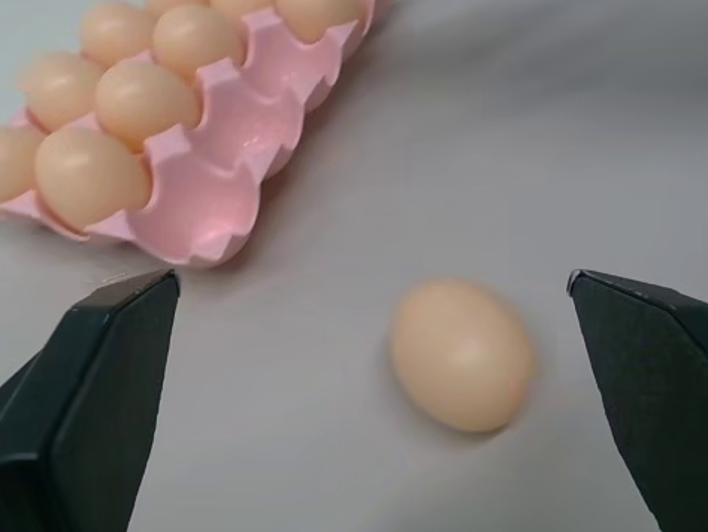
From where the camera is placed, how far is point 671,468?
0.079 m

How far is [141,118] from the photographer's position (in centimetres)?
23.4

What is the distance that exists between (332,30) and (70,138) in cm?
12.8

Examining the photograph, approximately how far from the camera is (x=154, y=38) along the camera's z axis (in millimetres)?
260

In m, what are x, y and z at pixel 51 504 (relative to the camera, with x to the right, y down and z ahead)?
(-0.031, 0.025, 0.059)

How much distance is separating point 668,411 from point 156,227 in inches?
7.37

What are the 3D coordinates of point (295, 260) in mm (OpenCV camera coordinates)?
(-23, -2, 227)

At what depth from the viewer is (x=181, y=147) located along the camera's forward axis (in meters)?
0.229

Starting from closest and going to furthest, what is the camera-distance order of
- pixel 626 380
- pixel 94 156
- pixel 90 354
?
pixel 90 354
pixel 626 380
pixel 94 156

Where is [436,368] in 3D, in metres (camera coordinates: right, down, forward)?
(0.023, 0.028, 0.165)

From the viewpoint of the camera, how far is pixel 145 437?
0.272ft

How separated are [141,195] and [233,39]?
0.093 metres

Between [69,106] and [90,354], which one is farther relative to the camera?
[69,106]

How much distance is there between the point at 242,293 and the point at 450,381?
0.296ft

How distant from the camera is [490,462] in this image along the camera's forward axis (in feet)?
0.547

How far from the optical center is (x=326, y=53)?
0.272m

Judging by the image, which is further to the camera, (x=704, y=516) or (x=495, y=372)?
(x=495, y=372)

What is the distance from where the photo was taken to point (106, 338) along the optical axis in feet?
0.231

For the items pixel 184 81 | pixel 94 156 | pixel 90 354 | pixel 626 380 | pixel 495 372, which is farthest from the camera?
pixel 184 81

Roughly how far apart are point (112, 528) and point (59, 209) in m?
0.178

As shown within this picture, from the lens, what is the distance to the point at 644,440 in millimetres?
86
